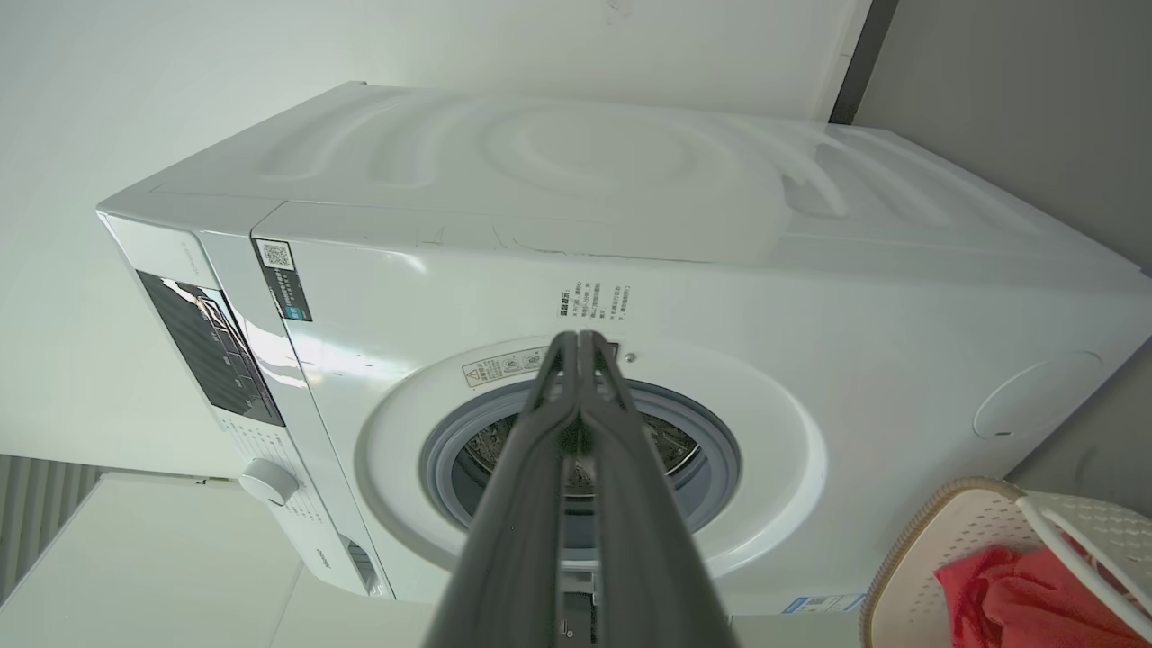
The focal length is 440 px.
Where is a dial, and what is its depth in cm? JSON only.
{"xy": [267, 482], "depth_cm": 44.3}
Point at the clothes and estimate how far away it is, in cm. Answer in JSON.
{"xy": [1008, 584], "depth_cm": 39.2}
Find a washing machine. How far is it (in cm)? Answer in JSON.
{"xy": [631, 179], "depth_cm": 41.6}
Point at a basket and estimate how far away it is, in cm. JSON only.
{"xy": [954, 530], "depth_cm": 42.9}
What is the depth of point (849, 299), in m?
0.313
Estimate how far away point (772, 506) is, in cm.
51.4
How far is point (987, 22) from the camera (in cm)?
53.0
